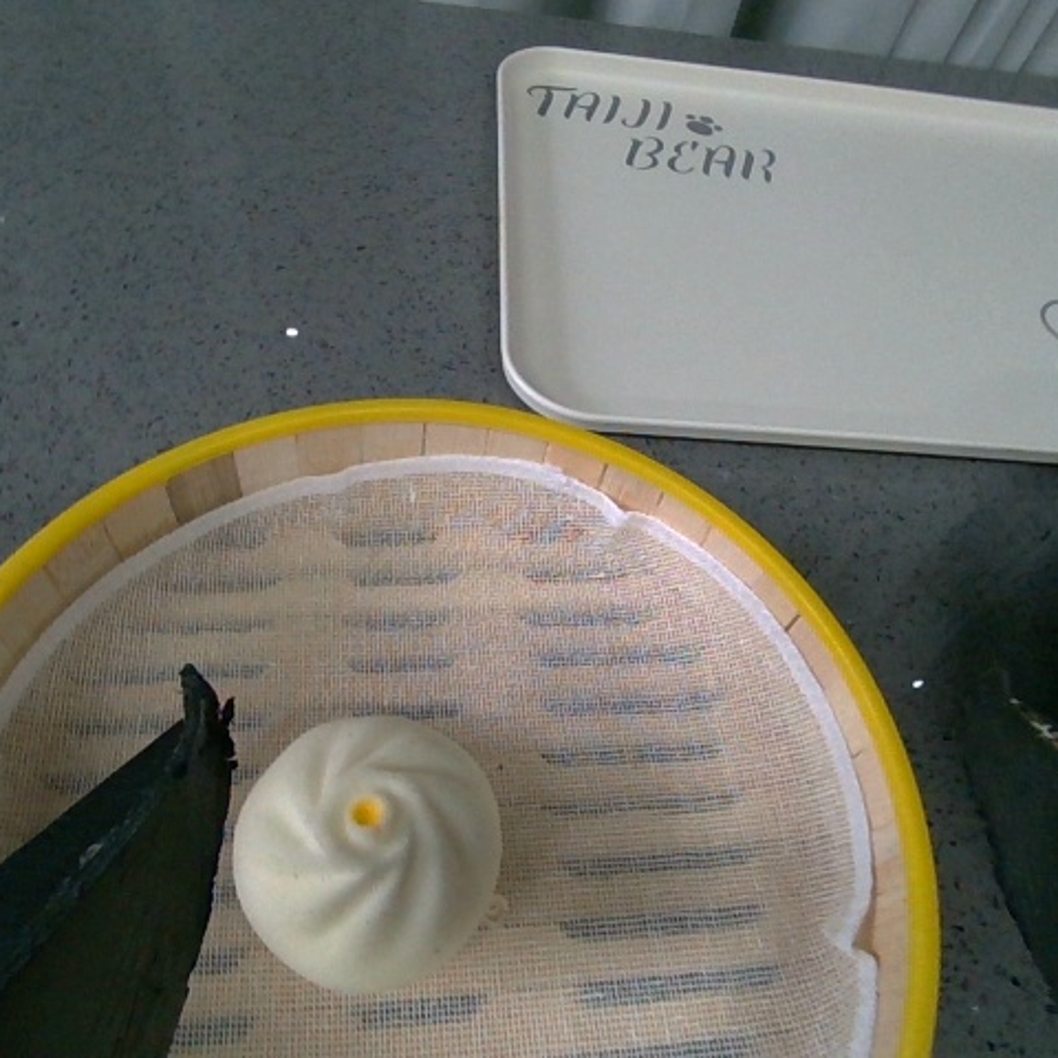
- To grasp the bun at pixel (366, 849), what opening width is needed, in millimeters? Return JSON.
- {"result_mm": 56}
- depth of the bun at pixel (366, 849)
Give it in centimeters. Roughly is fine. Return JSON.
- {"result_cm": 17}
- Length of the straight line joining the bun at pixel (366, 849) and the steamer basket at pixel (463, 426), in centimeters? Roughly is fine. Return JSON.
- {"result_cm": 12}
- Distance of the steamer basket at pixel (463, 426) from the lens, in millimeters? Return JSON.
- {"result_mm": 243}
